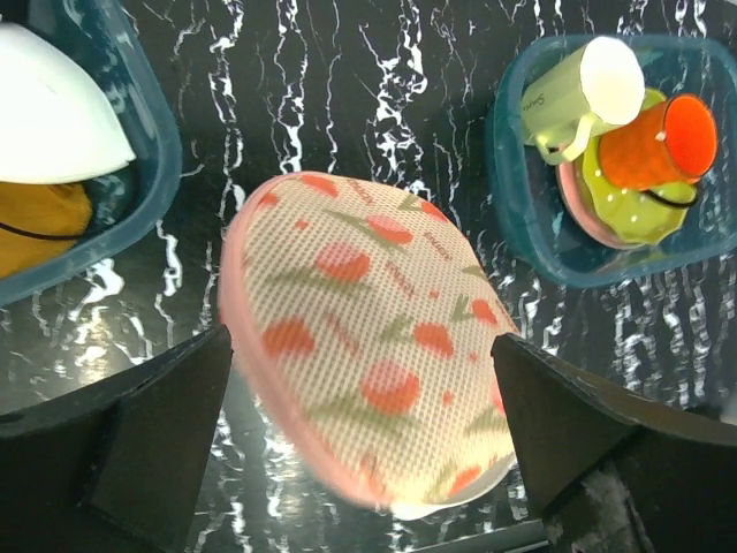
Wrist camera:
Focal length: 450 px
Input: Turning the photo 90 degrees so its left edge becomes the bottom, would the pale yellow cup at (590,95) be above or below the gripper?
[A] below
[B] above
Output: [B] above
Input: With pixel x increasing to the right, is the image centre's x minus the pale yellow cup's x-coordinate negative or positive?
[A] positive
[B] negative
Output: [B] negative
